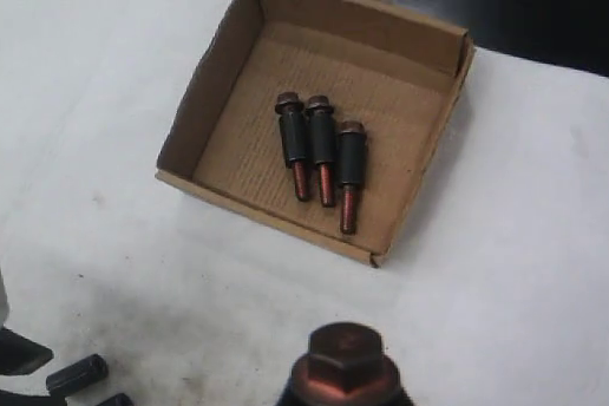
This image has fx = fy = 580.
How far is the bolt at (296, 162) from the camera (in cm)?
39.0
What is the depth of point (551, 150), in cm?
37.8
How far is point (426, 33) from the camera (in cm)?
37.1
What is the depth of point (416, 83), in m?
0.40
